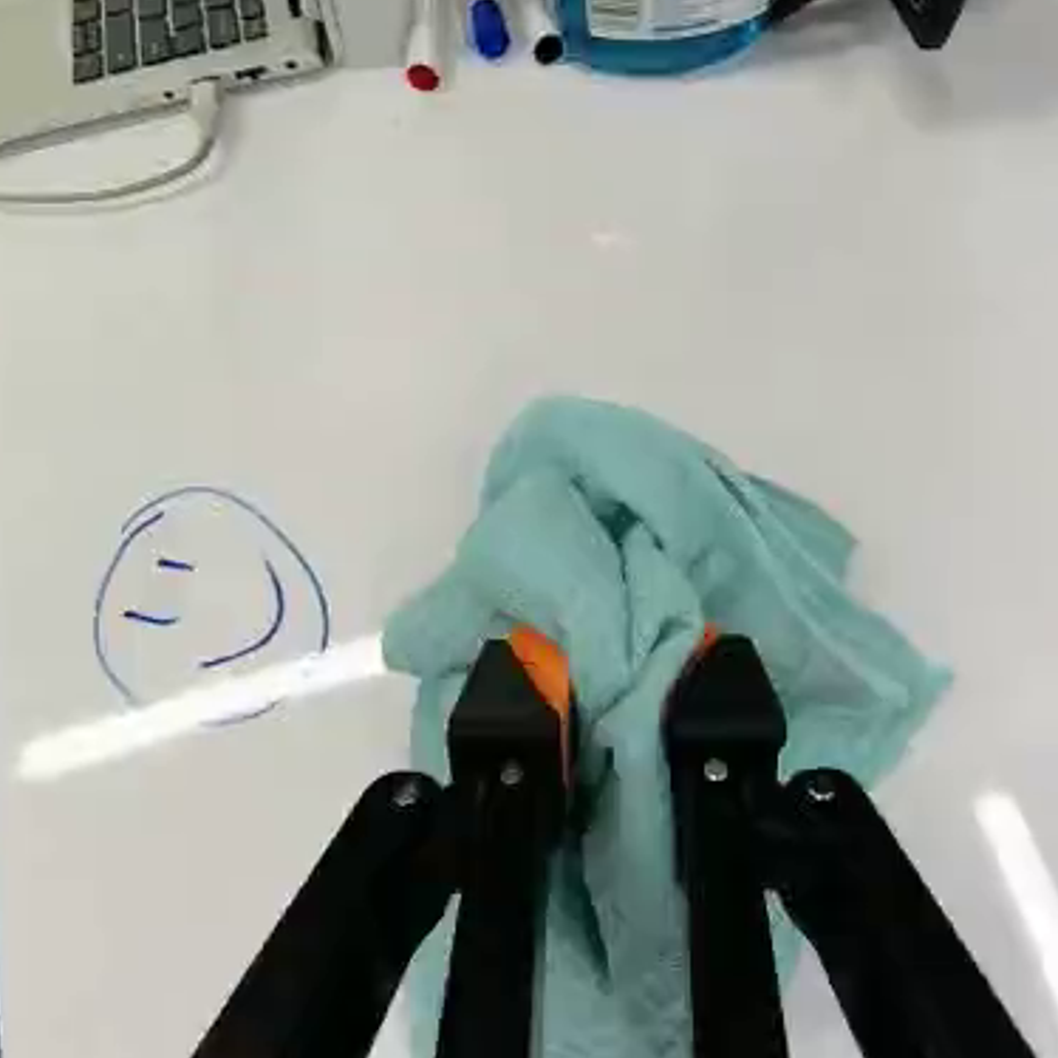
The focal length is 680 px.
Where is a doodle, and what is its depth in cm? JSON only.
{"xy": [210, 606], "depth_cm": 26.7}
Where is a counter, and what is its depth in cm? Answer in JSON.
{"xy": [960, 332], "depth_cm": 30.3}
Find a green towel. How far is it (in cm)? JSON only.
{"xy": [677, 521], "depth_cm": 15.6}
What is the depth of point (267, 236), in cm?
32.2
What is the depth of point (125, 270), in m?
0.316
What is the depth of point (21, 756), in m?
0.246
